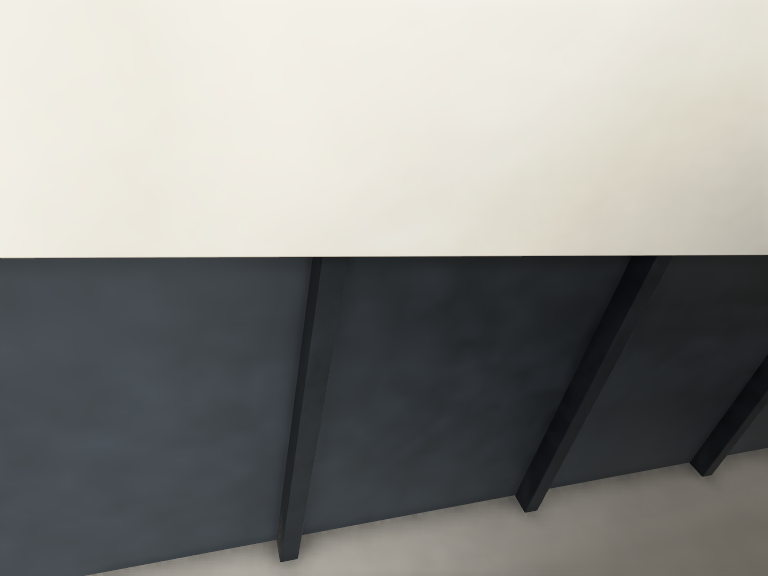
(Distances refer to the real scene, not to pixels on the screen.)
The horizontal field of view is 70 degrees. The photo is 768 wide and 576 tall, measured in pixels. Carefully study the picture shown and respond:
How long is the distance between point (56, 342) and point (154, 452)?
212 mm

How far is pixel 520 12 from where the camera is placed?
45.3 centimetres

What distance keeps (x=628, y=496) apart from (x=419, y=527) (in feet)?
1.535

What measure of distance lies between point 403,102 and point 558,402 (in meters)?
0.659

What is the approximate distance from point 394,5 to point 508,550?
910 millimetres

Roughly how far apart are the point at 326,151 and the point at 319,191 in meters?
0.037

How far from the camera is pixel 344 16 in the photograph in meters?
0.413

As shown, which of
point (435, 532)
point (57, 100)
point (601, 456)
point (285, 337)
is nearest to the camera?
point (57, 100)

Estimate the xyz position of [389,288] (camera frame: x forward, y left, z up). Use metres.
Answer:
(0.681, -0.007, -0.001)

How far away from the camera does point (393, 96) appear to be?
0.460 metres

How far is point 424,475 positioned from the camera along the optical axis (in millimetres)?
940

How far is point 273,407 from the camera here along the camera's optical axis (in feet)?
2.413

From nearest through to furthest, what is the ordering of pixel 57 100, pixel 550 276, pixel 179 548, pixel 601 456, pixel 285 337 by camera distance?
pixel 57 100
pixel 285 337
pixel 550 276
pixel 179 548
pixel 601 456

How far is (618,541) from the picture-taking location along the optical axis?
1.033m

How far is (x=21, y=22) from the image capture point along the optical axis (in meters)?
0.355

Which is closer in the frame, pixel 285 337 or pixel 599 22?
pixel 599 22

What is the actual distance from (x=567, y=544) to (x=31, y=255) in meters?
0.982

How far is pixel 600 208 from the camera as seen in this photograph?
0.606 m

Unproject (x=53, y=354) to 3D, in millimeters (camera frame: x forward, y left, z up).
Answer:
(588, 357, -72)

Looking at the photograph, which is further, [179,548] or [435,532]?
[435,532]

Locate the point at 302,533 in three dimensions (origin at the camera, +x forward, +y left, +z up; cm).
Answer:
(92.5, 13.8, -41.7)

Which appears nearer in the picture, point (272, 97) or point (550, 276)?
point (272, 97)

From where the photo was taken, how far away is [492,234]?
22.79 inches
